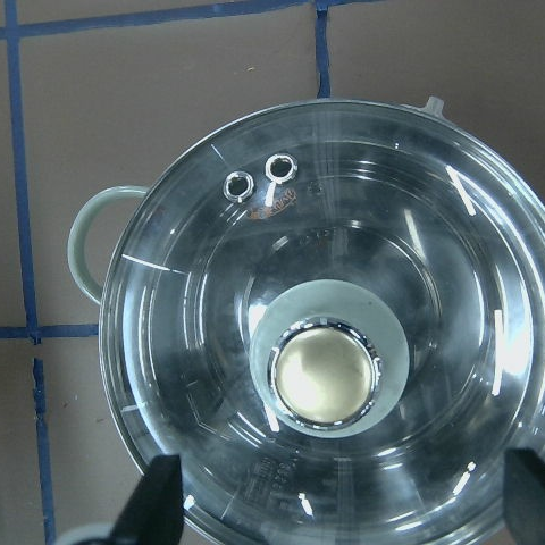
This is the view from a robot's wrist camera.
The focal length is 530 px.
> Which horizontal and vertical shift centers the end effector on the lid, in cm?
Right 0.6 centimetres, up 3.5 centimetres.
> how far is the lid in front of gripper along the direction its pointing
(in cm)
6.0 centimetres.
